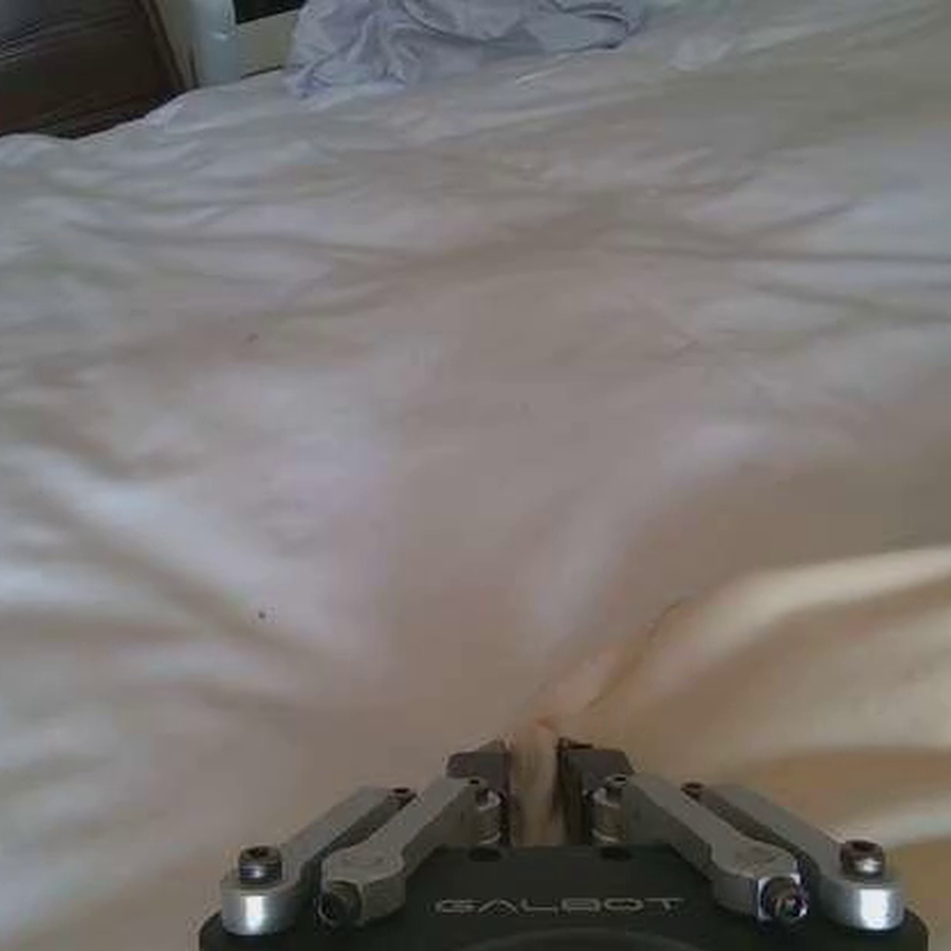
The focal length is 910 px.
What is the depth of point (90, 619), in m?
0.28
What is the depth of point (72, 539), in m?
0.31
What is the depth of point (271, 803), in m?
0.22
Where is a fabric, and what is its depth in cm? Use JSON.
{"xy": [354, 44], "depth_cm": 96.7}
